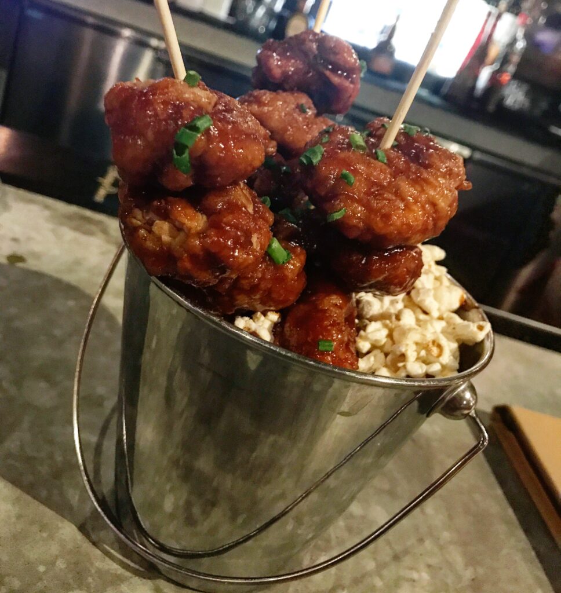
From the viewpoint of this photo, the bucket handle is 28.0 centimetres away.
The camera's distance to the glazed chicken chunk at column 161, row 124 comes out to 22.7 centimetres.
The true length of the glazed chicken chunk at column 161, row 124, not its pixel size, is 5.0 centimetres.
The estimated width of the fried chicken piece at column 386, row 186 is 5.4 centimetres.
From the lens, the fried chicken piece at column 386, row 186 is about 25.5 centimetres away.
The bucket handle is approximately 12.9 centimetres in width.
